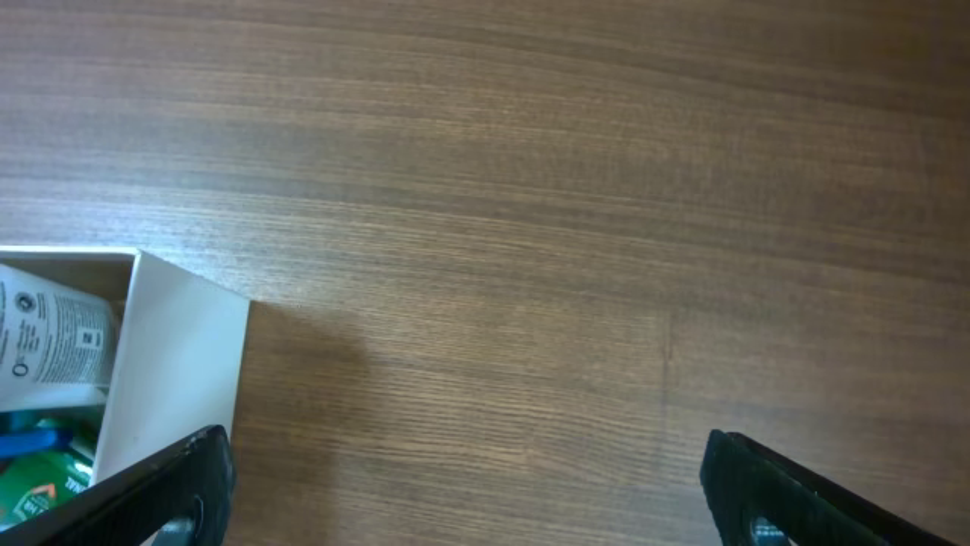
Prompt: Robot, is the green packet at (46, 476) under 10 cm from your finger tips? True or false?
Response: false

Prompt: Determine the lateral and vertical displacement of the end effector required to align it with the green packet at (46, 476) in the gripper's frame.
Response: left 22.3 cm; down 12.8 cm

